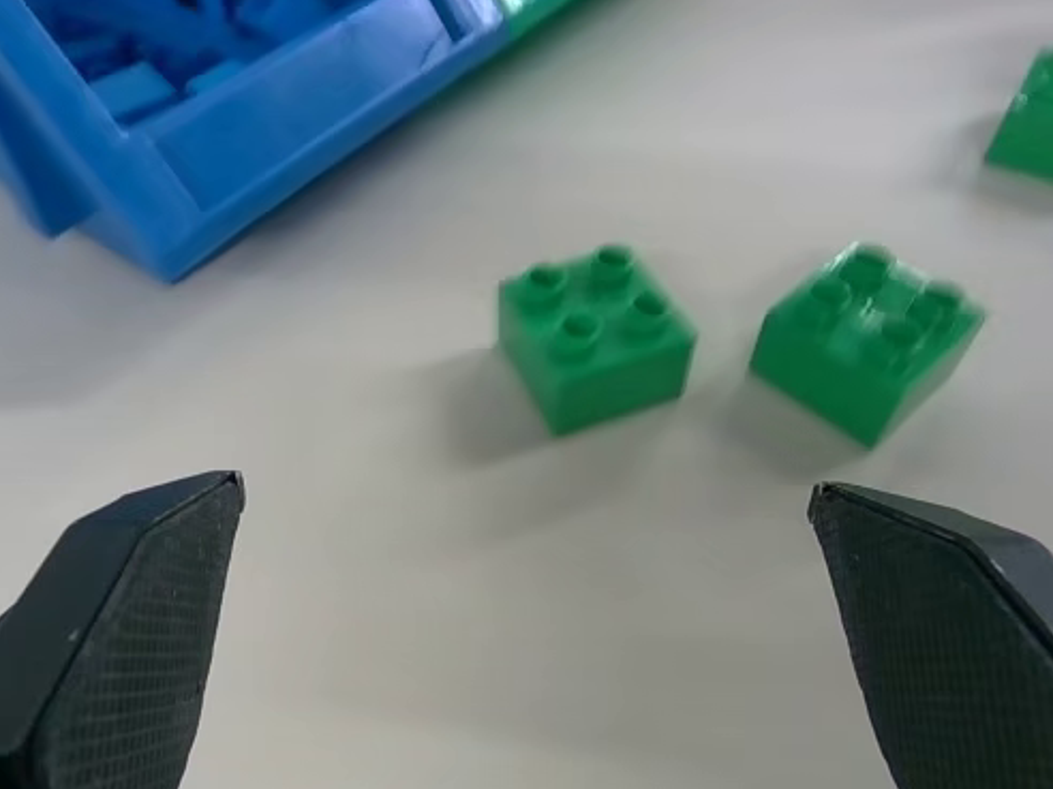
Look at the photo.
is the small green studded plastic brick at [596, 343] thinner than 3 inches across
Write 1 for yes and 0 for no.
1

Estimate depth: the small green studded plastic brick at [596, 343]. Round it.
7 inches.

